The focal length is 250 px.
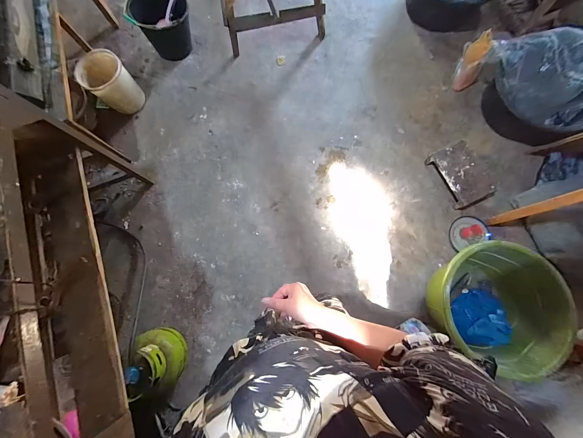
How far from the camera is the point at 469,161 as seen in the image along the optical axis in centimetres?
127.8

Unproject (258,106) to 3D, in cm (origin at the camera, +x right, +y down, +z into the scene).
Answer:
(-19.6, -66.9, 149.1)

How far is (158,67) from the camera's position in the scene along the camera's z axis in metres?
1.56

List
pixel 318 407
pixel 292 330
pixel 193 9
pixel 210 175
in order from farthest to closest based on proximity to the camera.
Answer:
pixel 193 9 → pixel 210 175 → pixel 292 330 → pixel 318 407

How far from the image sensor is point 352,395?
0.21m

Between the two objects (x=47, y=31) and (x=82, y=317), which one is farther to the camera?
(x=47, y=31)

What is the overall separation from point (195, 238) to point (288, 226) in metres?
0.49

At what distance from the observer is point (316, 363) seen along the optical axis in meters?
0.26

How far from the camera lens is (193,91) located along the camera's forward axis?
1.54 metres

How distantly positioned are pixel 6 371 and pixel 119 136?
1.30 m

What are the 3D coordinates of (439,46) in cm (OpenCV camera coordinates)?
(87.0, -101.5, 147.6)

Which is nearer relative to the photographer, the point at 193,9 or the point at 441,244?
the point at 441,244

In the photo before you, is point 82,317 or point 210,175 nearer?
point 82,317

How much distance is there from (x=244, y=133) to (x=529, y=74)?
1.55 metres

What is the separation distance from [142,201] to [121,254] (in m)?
0.30

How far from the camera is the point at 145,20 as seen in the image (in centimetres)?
138.2

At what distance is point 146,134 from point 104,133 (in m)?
0.34

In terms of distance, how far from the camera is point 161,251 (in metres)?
1.31

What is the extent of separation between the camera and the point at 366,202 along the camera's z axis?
53.43 inches

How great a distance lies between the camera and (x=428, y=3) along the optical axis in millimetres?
1593

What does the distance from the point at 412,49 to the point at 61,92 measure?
1.75m

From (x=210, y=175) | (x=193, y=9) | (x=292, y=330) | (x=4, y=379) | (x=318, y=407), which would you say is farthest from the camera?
(x=193, y=9)

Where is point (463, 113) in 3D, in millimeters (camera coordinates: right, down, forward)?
(979, -599, 1424)
